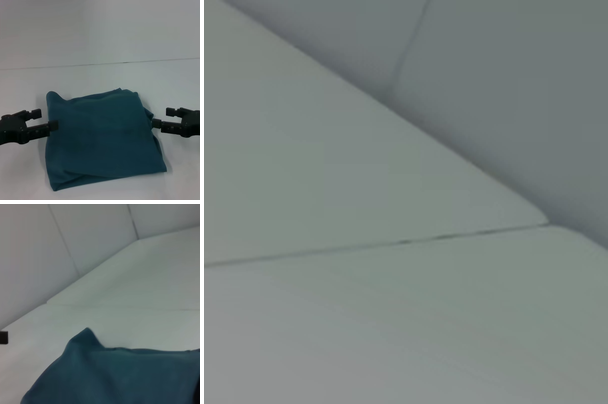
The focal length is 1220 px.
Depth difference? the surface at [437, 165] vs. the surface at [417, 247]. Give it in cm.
That's about 18.4 centimetres.
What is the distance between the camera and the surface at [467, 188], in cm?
It's 90.9 centimetres away.
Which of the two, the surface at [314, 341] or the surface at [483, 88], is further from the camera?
The surface at [483, 88] sits farther back.
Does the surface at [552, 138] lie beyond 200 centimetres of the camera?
no
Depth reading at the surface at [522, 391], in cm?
62.3 centimetres.
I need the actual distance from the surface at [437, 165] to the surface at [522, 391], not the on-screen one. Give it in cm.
That's roughly 33.3 centimetres.
